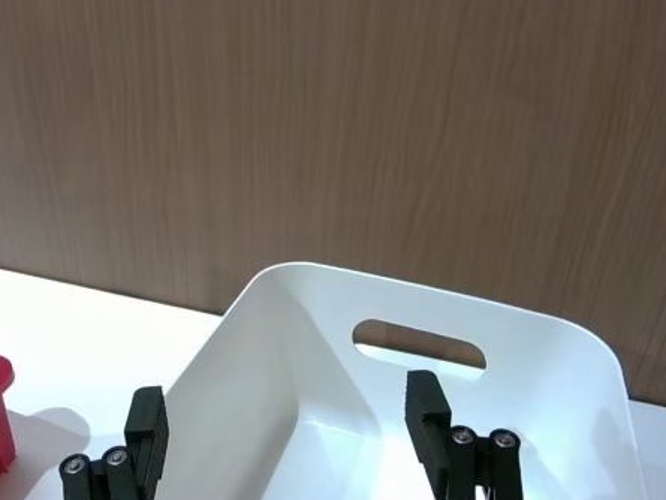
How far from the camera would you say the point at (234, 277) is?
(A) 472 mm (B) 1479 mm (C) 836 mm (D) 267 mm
(A) 472 mm
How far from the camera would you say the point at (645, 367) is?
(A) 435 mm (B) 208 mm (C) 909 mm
(A) 435 mm
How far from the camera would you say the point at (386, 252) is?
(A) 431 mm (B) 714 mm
(A) 431 mm
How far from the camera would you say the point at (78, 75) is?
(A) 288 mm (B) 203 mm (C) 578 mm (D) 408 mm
(D) 408 mm
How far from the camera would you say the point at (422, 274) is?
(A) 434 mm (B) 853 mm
(A) 434 mm
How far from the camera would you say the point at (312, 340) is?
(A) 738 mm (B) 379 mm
(B) 379 mm
